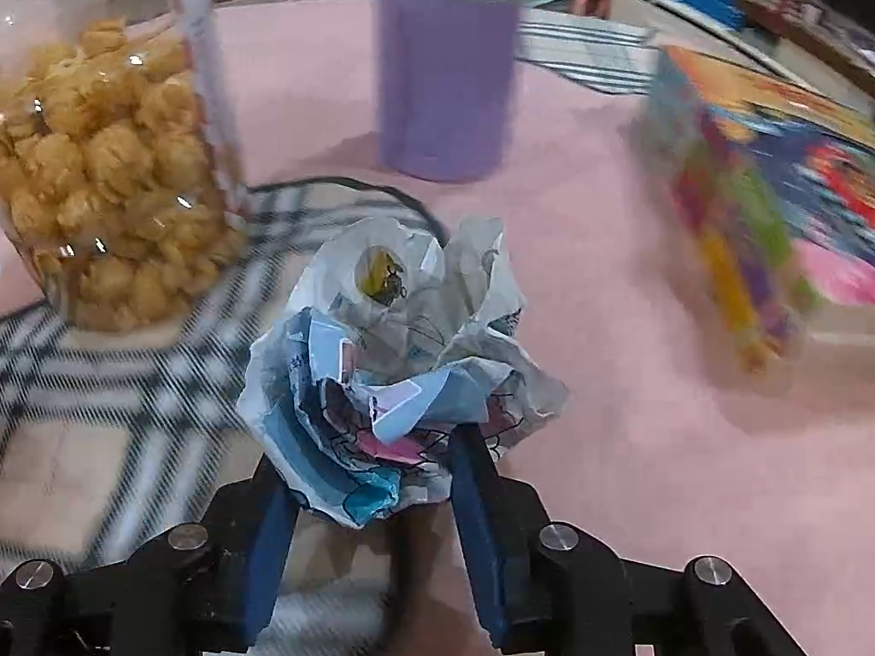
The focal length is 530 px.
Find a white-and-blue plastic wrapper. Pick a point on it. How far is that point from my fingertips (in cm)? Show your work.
Where the fingertips would meet: at (370, 444), depth ≈ 13.1 cm
White-and-blue plastic wrapper: at (389, 348), depth ≈ 10.7 cm
Forward = object depth - fingertip depth = 10.7 - 13.1 = -2.4 cm
Right of the fingertips ≈ 0.4 cm
Down from the fingertips ≈ -2.6 cm
Distance = √(forward² + right² + down²) = √((-2.4)² + 0.4² + (-2.6)²) = 3.6 cm
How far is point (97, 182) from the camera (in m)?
0.12
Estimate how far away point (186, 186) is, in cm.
13.9
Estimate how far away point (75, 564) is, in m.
0.11
